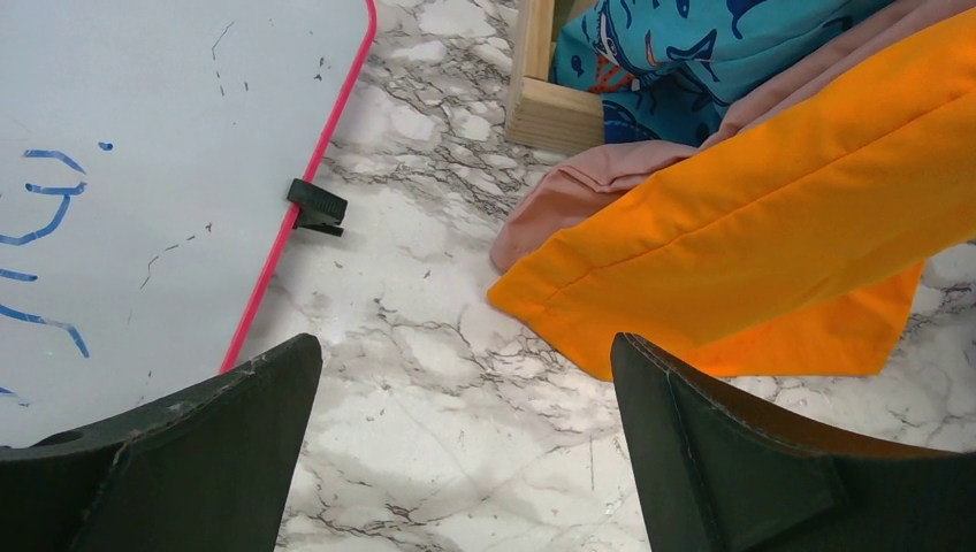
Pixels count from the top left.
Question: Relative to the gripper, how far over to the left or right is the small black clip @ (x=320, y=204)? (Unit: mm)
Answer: left: 86 mm

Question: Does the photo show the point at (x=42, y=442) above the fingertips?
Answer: no

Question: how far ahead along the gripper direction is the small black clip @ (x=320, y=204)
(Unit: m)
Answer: around 0.126 m

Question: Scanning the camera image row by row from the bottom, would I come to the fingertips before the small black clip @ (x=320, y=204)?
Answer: yes

